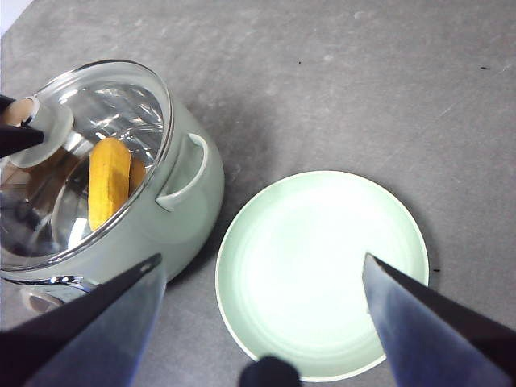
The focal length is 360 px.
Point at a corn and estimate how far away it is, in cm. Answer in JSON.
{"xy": [110, 157], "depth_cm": 41.3}
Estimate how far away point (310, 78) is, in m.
0.498
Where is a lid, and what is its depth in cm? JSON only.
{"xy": [117, 100], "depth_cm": 43.8}
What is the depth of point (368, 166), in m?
0.405
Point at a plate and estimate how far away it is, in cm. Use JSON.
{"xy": [291, 296], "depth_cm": 35.8}
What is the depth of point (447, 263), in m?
0.332
